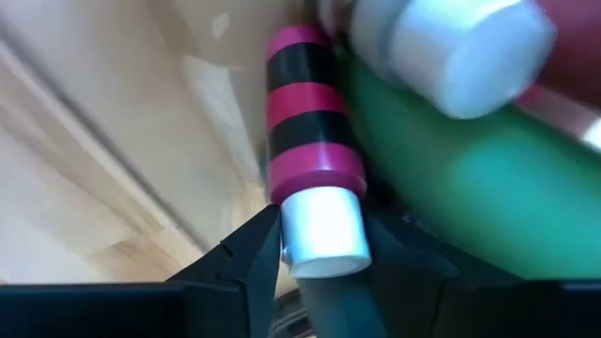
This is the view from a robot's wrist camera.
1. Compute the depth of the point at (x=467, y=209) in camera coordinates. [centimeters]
7.7
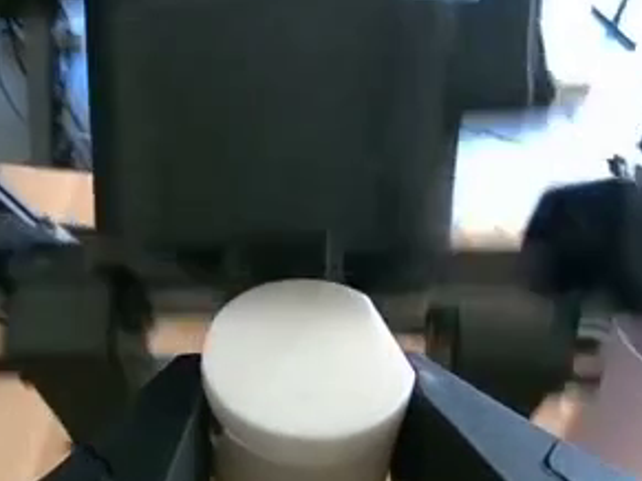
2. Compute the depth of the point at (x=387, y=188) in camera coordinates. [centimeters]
12.8
